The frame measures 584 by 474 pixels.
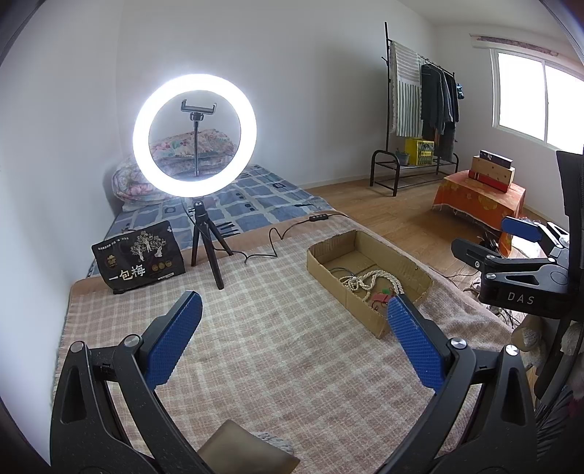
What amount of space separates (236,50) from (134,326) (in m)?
1.785

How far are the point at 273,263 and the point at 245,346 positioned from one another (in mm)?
254

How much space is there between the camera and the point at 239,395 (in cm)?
27.4

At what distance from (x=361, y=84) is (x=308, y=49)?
0.669 m

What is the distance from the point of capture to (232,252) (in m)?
0.627

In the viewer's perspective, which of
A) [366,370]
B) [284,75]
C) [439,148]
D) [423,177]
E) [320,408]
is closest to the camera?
[320,408]

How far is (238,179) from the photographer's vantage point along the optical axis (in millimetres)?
1366

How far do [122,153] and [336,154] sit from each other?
1.862 meters

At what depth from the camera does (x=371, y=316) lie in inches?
14.17

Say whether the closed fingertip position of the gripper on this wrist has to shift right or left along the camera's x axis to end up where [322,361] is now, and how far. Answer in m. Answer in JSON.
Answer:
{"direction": "right", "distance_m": 0.050}

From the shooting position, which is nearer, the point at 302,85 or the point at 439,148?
the point at 302,85

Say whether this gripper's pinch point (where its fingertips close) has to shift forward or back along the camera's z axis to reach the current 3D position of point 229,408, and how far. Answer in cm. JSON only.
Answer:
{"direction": "forward", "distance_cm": 12.1}

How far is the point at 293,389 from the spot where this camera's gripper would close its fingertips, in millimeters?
265

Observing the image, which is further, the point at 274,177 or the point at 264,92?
the point at 264,92

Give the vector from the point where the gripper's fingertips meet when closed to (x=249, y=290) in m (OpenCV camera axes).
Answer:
(-0.098, 0.102, 0.362)

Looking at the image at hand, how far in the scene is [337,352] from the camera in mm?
346

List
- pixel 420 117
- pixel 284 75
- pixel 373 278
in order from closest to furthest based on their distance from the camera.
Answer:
pixel 373 278, pixel 284 75, pixel 420 117

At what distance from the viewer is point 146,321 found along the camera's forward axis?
1.279 ft

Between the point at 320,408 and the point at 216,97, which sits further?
the point at 216,97

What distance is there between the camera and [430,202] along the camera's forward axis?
5.849 feet

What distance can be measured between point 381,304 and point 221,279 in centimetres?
36.8

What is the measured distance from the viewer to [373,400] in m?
0.254

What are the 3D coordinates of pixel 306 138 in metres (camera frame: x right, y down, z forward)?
(0.118, -0.797, 1.854)

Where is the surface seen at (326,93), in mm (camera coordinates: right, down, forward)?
(307, -1217, 1733)

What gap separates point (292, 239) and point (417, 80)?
7.246ft

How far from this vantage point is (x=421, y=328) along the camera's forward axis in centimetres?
7.9

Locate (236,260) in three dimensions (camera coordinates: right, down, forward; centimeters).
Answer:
(-15.0, 8.4, 59.1)
